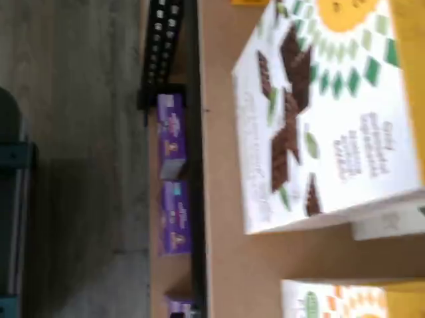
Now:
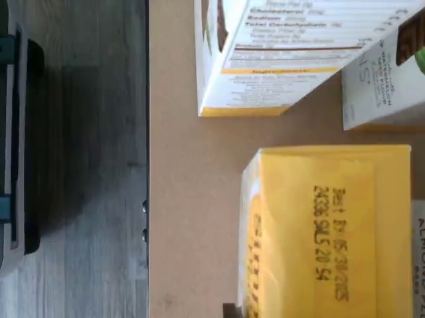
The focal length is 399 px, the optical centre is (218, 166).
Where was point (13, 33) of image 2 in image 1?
[23, 139]
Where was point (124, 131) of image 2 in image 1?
[111, 219]
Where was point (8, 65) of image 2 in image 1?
[18, 170]
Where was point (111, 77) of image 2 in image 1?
[99, 168]
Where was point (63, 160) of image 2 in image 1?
[49, 251]
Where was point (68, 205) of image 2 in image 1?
[52, 297]
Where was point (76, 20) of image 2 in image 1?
[67, 117]
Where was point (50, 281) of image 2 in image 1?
out of view
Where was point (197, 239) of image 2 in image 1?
out of view
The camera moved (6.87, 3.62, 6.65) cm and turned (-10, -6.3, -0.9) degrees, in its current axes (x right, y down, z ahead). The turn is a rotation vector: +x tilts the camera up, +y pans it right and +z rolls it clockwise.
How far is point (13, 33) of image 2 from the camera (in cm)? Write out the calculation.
Same point in image 1: (23, 139)
Lens distortion: small
Without the rotation = (23, 139) rotated by (10, 6.3, 0.9) degrees = (71, 68)
Parallax in x = 71 - 13 = 58 px
Pixels from centre = 71 - 218 = -147 px
Depth = (focal length * move right - pixels from centre * move ahead) / parallax = (399 * 6.87 - (-147) * 6.65) / 58 = (2741.13 - (-977.55)) / 58 = 3718.68 / 58 = 64.1 cm
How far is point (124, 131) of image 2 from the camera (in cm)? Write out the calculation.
Same point in image 1: (111, 219)
Lens distortion: small
Without the rotation = (111, 219) rotated by (10, 6.3, 0.9) degrees = (157, 147)
Parallax in x = 157 - 124 = 33 px
Pixels from centre = 157 - 218 = -61 px
Depth = (focal length * move right - pixels from centre * move ahead) / parallax = (399 * 6.87 - (-61) * 6.65) / 33 = (2741.13 - (-405.65)) / 33 = 3146.78 / 33 = 95.4 cm
